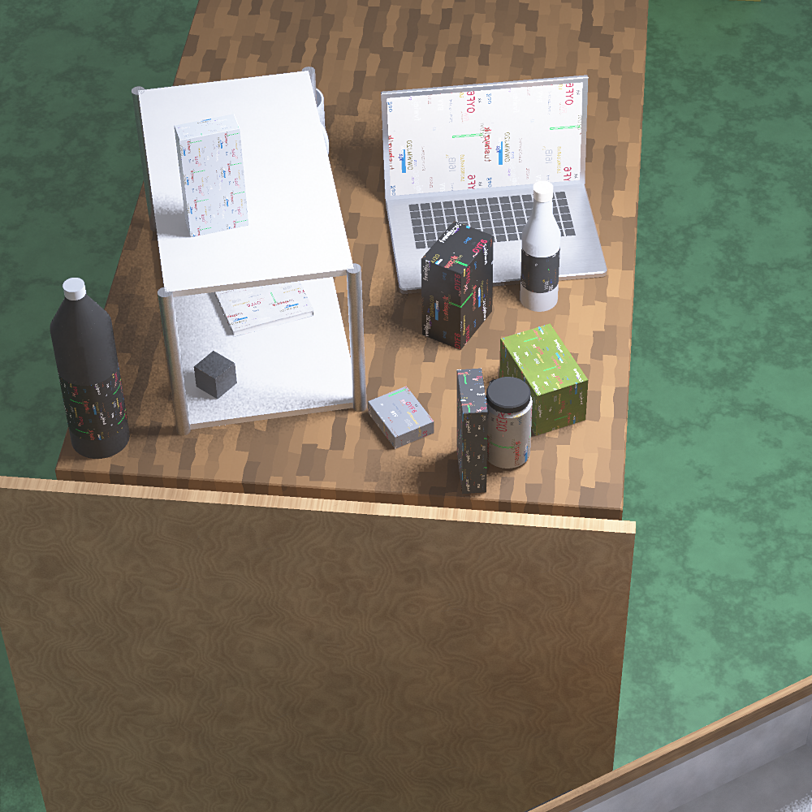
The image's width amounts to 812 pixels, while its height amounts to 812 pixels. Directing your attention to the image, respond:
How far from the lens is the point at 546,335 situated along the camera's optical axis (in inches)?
124.61

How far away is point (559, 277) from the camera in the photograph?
132.73 inches

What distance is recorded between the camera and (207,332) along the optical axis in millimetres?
3291

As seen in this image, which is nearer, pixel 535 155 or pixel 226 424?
pixel 226 424

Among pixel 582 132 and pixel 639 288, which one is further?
pixel 639 288

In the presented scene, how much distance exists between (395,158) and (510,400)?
0.624 meters

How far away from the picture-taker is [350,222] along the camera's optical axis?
3.488 metres

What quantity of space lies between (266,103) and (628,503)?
1110 millimetres

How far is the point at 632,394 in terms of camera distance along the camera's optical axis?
13.429 ft

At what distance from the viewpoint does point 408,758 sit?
3.031 metres

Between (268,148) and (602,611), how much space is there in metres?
0.918

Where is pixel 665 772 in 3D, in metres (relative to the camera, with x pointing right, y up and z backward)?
(0.326, -0.461, -2.637)

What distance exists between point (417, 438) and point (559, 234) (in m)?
0.399

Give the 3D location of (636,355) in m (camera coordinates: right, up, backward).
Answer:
(0.458, 0.101, -4.169)

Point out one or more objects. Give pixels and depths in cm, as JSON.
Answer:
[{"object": "cube", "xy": [215, 374], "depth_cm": 316.3}]

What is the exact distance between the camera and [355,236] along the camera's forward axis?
136.30 inches

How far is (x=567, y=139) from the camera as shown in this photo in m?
3.468
